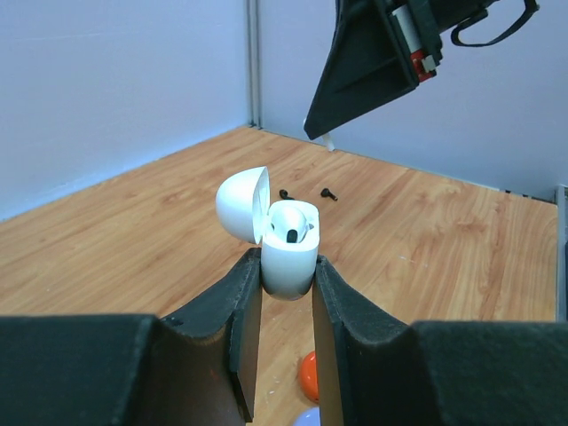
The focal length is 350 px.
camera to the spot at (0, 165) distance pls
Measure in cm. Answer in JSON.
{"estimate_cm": 52.3}
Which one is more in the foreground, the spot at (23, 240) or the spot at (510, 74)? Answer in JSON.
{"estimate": "spot at (23, 240)"}
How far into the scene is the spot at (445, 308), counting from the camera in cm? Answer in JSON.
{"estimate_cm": 39.0}
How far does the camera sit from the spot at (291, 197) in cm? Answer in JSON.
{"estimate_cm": 59.0}
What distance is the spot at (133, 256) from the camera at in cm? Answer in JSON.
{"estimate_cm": 45.5}
